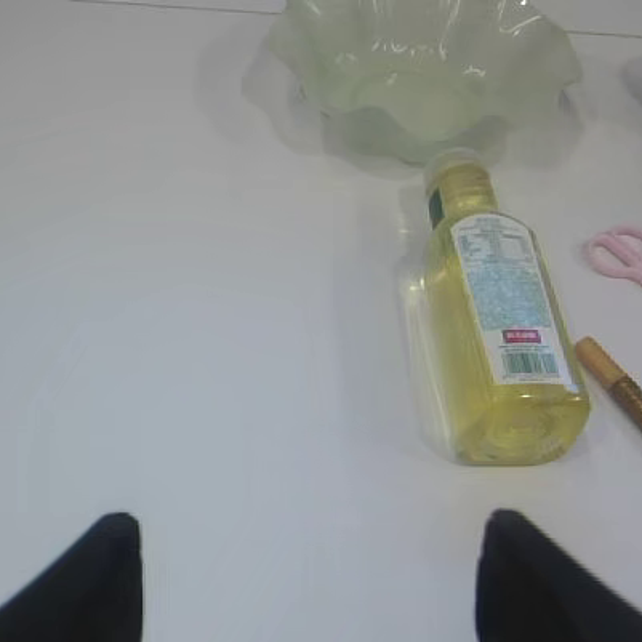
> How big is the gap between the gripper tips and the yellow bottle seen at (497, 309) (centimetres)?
29.9cm
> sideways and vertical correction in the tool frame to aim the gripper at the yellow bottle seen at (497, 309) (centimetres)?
9.7cm right / 4.7cm down
